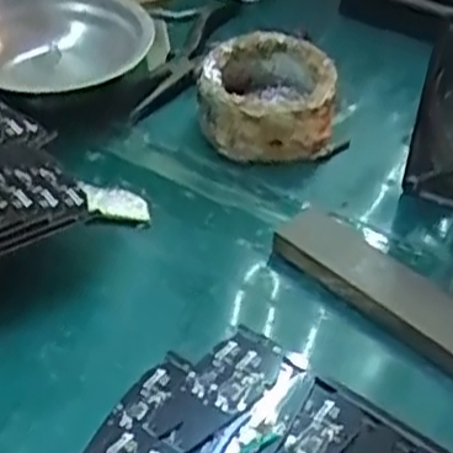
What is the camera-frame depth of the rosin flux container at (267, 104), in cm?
51.2
